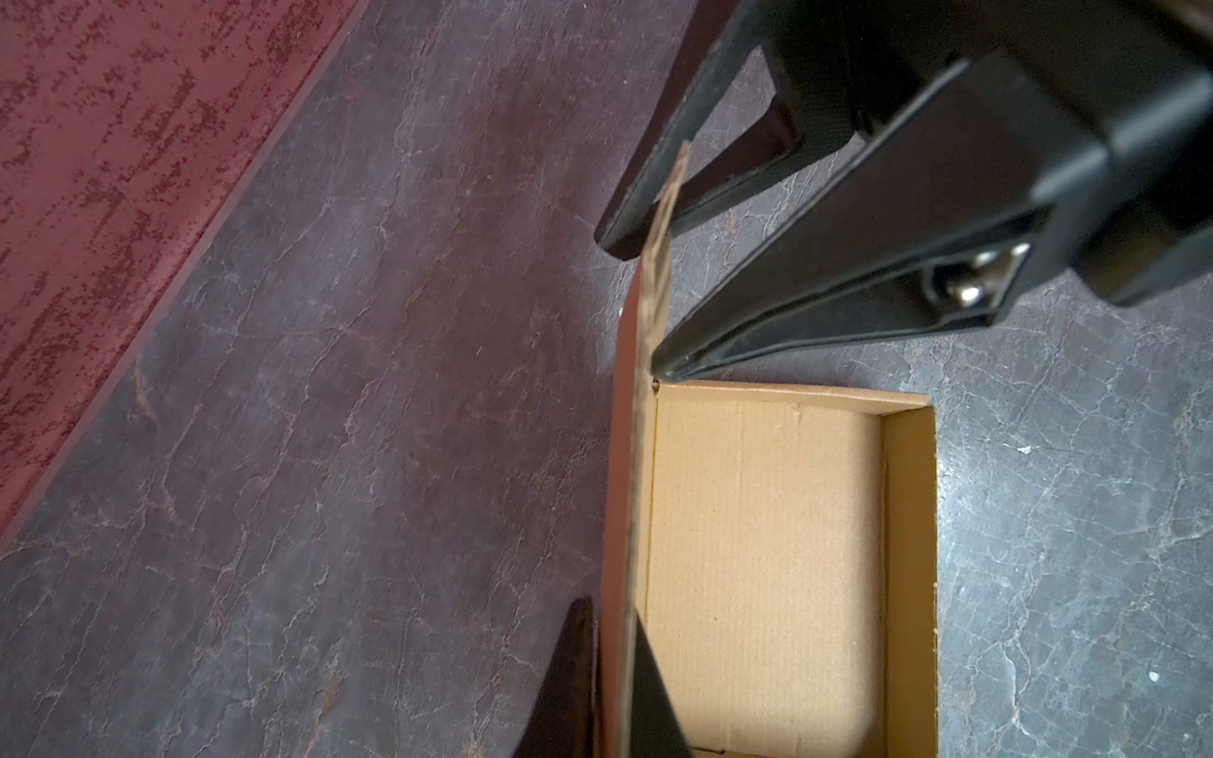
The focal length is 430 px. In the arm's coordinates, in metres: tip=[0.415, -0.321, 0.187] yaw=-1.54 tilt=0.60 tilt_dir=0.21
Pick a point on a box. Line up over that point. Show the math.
Box: pixel (768, 548)
Going straight down, the gripper lands at: (631, 502)
Gap right in the picture ≈ 0.081 m
Gap up in the picture ≈ -0.025 m
Picture right, in the arm's axes = (cos(yaw), sin(yaw)) = (cos(-1.54), sin(-1.54)) = (0.031, -1.000)
Picture up, in the arm's axes = (-sin(yaw), cos(yaw)) = (1.000, 0.031)
Move = gap right × picture right + gap up × picture up = 0.081 × (0.031, -1.000) + (-0.025) × (1.000, 0.031) = (-0.022, -0.082) m
Target = tip + move = (0.415, -0.321) + (-0.022, -0.082) = (0.393, -0.403) m
Length of the move = √((-0.022)² + (-0.082)²) = 0.085 m
Lined up already (within 0.02 m)? 0.085 ≥ 0.02, so no
